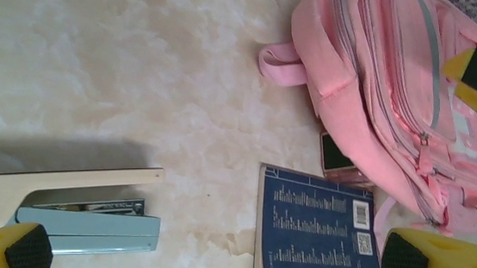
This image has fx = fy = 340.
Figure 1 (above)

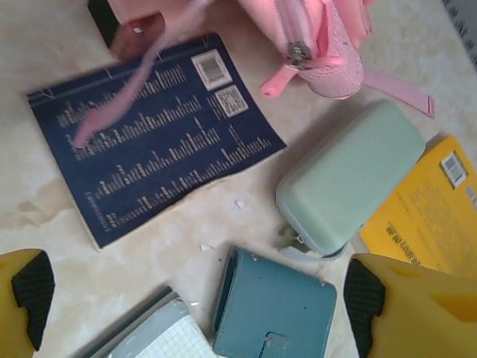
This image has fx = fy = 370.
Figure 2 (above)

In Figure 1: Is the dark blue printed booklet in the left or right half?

right

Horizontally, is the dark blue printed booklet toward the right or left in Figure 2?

left

